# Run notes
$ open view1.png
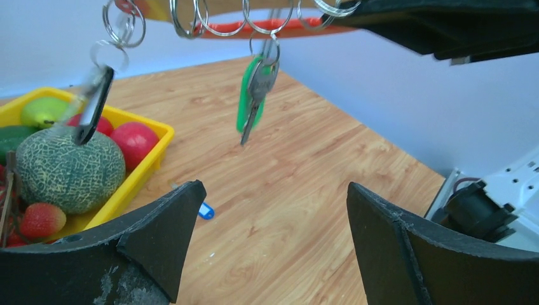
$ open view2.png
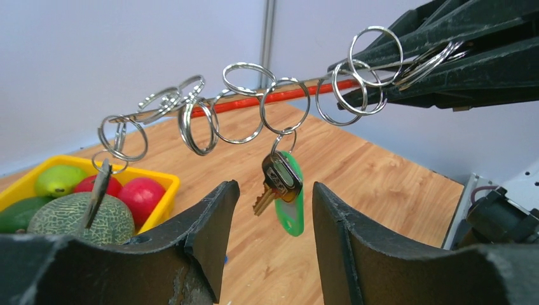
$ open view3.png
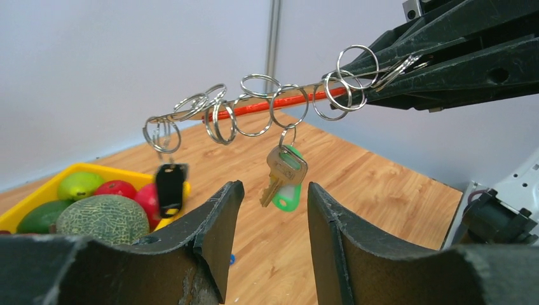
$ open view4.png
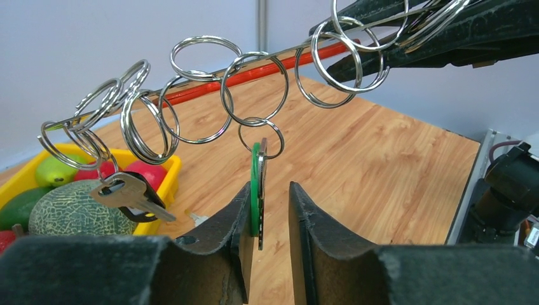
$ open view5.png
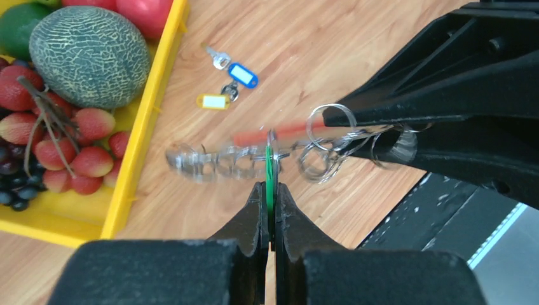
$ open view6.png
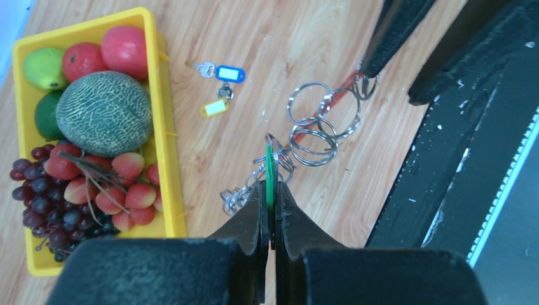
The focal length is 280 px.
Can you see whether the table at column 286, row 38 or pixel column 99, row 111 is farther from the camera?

the table at column 286, row 38

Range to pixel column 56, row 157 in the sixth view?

34.8 centimeters

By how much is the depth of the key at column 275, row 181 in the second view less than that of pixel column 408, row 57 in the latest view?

25.0 centimeters

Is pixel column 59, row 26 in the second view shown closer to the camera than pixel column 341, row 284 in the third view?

no

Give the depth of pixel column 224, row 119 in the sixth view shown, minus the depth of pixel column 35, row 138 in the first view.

10.8 centimeters

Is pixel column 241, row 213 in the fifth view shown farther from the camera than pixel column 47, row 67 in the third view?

no

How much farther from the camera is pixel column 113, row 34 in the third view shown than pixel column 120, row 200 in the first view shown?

24.1 centimeters

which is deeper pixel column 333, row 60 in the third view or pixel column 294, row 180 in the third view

pixel column 333, row 60 in the third view

